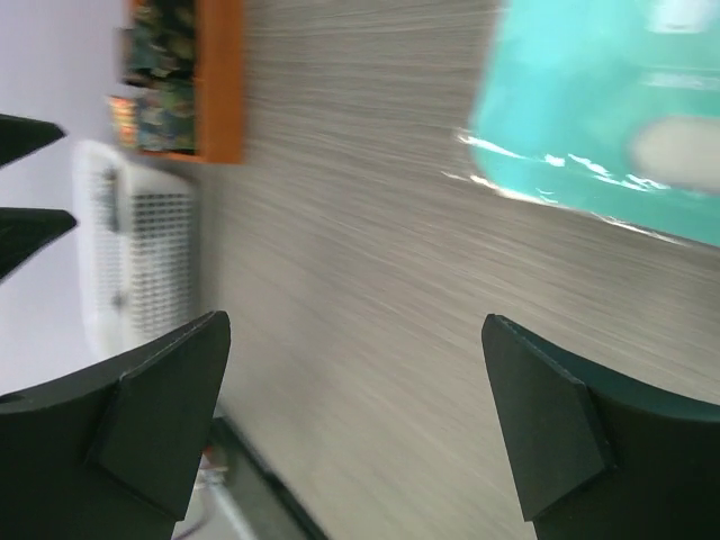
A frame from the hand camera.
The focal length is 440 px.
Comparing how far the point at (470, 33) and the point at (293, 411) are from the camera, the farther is the point at (293, 411).
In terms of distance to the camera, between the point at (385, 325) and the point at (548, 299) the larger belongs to the point at (385, 325).
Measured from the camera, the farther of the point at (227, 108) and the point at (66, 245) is the point at (66, 245).
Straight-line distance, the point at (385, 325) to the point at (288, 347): 15.8cm.
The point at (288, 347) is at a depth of 48.3cm.
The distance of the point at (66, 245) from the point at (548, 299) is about 79.3cm.
